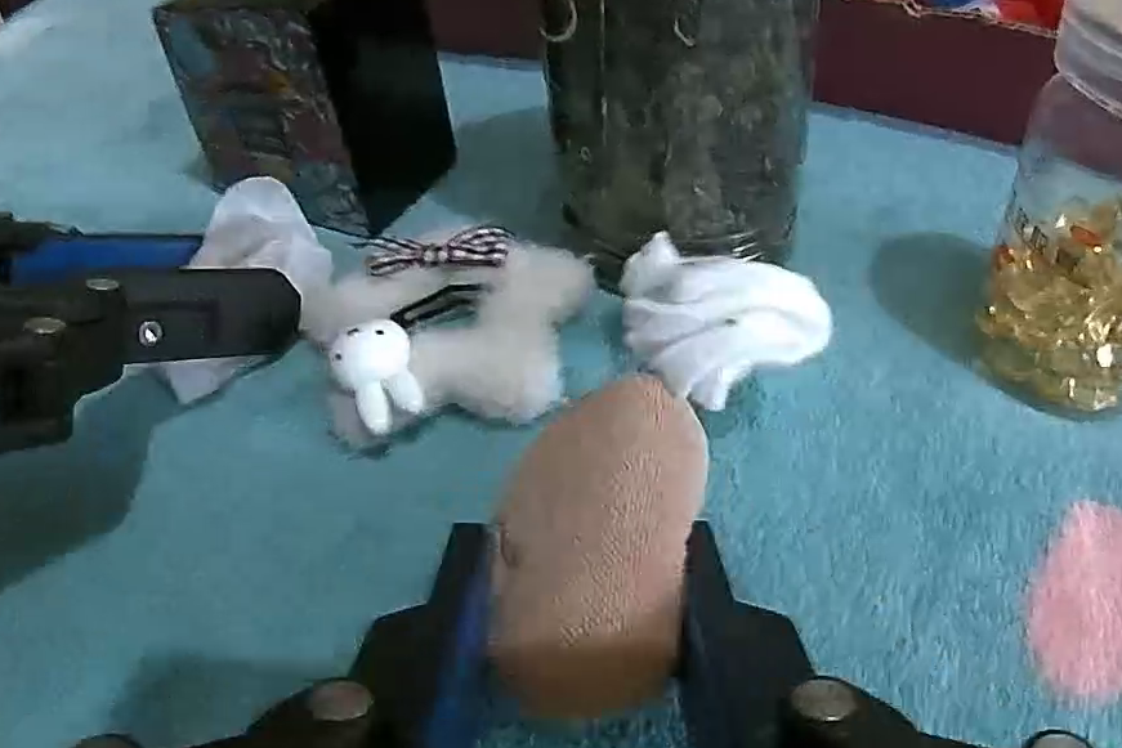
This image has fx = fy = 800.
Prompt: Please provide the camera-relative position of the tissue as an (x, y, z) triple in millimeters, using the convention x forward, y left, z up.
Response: [177, 75, 27]

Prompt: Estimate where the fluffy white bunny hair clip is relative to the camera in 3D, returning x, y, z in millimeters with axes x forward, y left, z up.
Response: [155, 24, 2]

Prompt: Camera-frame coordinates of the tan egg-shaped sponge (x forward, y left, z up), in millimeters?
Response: [106, -4, -26]

